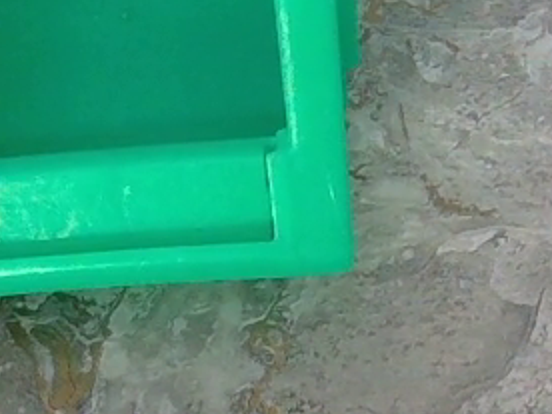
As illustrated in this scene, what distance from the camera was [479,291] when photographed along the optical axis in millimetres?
177

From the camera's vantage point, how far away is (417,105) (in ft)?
0.663

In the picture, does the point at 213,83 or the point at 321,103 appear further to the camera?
the point at 213,83

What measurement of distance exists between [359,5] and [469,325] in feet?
0.314

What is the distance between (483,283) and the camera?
0.582ft

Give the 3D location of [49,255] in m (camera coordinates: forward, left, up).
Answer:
(0.163, 0.047, -0.010)

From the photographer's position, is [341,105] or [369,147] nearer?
[341,105]

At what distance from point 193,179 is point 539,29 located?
0.355 feet

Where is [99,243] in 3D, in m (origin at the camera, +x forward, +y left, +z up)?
(0.160, 0.036, -0.007)

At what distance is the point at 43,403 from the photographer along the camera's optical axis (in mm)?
183

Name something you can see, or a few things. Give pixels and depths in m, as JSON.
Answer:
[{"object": "green container", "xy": [315, 49], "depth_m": 0.142}]

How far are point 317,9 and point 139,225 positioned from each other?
54 millimetres

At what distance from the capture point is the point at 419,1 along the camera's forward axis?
0.217 m

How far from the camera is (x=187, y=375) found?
180 mm

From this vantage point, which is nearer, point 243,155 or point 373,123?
point 243,155

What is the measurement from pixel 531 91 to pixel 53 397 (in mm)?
139

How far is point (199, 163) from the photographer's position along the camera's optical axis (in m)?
0.152

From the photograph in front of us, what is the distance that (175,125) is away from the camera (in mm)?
209
